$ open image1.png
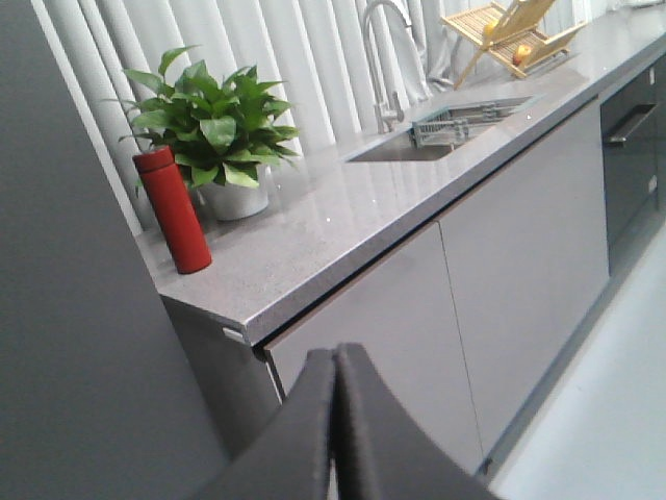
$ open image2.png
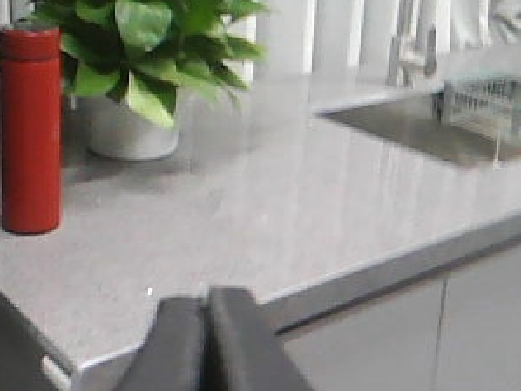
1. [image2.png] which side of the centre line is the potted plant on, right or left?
left
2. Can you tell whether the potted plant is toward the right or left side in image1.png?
left
